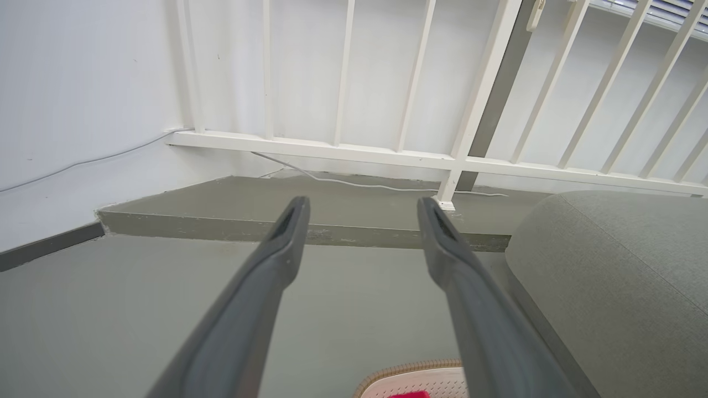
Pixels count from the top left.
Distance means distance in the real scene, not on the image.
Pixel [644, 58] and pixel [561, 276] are 845 mm apart.
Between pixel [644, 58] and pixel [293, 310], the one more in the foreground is pixel [293, 310].
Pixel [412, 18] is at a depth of 868 mm.
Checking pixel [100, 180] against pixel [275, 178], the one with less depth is pixel [100, 180].
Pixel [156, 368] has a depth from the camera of 467 mm.
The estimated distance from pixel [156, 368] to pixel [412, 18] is 1112 mm.
